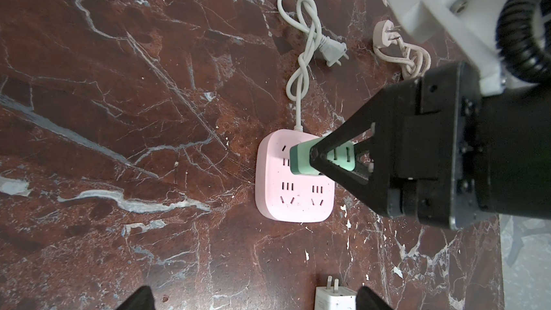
Would shifting the gripper to the right, as the camera sees it, shrink its sideways misalignment with the pink socket block at column 294, row 198?
yes

A stop to keep the green two-pin plug from being dragged toward the gripper should go on which side of the green two-pin plug, right or left, in the camera's view?
left

